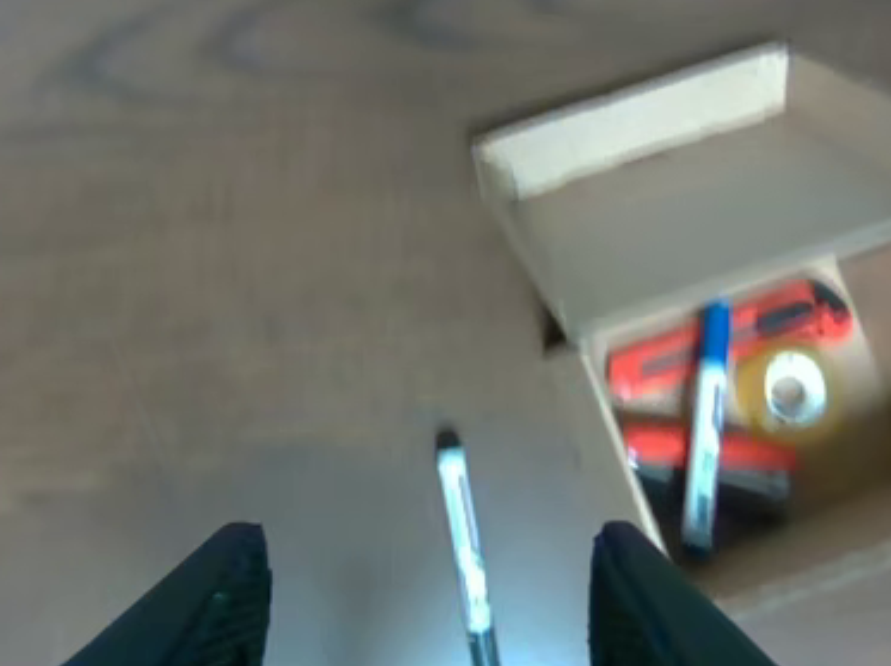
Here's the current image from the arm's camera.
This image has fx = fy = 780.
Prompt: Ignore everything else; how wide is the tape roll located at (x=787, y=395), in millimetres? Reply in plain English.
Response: The breadth of the tape roll located at (x=787, y=395) is about 56 millimetres.

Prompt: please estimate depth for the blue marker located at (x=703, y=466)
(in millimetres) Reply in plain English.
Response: In this image, the depth of the blue marker located at (x=703, y=466) is roughly 412 millimetres.

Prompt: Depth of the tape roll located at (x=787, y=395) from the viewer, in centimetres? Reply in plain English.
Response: Seen from the camera, the tape roll located at (x=787, y=395) lies at a depth of 44.9 centimetres.

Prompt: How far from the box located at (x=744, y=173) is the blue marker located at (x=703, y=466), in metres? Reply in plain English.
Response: Between the blue marker located at (x=703, y=466) and the box located at (x=744, y=173), the distance is 0.165 metres.

